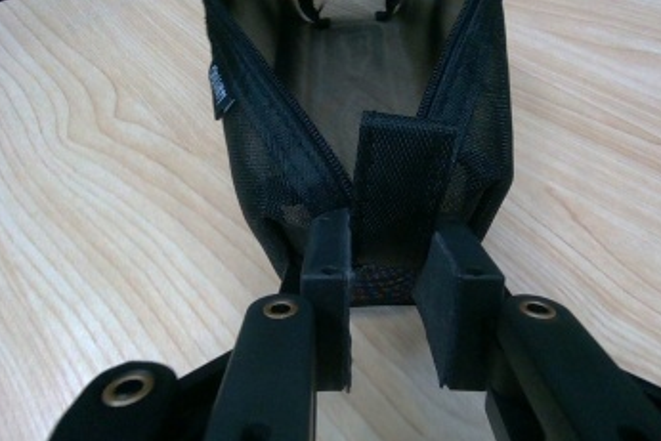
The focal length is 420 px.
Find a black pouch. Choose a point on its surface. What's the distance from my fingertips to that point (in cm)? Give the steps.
Where the fingertips would meet: at (376, 251), depth ≈ 11.2 cm
Black pouch: at (392, 94), depth ≈ 21.5 cm
Forward = object depth - fingertip depth = 21.5 - 11.2 = 10.3 cm
Right of the fingertips ≈ 1.7 cm
Down from the fingertips ≈ -7.5 cm
Straight-line distance = √(forward² + right² + down²) = √(10.3² + 1.7² + (-7.5)²) = 12.9 cm
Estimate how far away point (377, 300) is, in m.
0.135
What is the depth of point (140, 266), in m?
0.165
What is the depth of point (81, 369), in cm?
14.2
